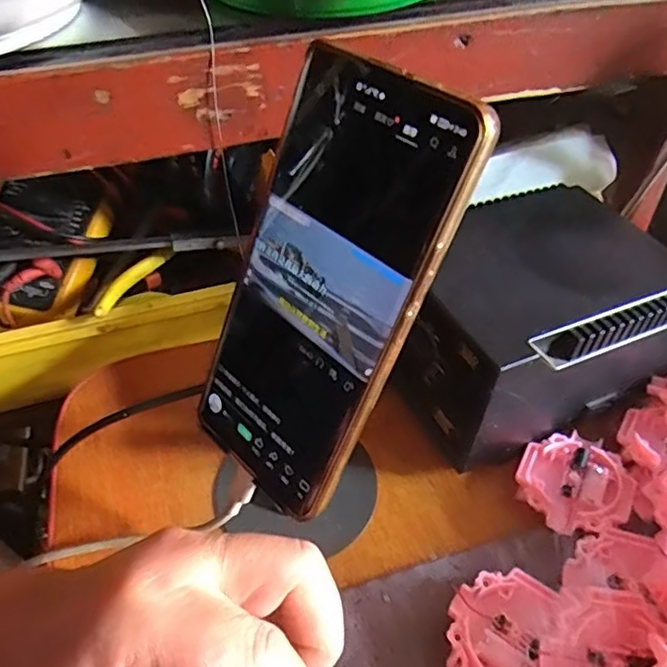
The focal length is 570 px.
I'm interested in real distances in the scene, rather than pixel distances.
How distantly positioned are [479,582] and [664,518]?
0.288ft

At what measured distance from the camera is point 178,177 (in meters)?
0.435

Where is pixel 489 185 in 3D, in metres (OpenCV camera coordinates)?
(0.100, -0.094, 0.362)

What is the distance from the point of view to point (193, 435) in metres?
0.322

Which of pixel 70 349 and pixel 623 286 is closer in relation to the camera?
pixel 623 286

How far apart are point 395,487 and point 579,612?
10.5 centimetres

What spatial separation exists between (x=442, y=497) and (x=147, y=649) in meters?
0.177

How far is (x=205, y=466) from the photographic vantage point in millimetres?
308

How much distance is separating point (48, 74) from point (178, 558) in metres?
0.208

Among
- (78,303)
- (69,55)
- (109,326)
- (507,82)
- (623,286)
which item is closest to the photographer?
(69,55)

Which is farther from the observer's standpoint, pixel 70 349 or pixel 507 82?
pixel 70 349

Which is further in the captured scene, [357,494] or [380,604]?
[357,494]

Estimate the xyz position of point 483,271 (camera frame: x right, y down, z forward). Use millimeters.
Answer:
(74, -31, 282)

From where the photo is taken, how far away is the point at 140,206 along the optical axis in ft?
1.444

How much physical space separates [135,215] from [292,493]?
0.977ft

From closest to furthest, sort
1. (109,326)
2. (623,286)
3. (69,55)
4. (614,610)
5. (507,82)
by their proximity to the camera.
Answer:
(614,610), (69,55), (623,286), (507,82), (109,326)

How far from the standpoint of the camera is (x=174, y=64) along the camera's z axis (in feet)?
0.841

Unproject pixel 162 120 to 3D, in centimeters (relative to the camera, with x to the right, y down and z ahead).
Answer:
(-8.0, -10.0, 26.7)

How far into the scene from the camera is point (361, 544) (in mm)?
277

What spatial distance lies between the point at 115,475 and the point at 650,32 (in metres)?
0.382

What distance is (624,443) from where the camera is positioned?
0.293m

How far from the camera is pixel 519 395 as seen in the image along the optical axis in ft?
0.846

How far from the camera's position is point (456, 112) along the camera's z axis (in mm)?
162
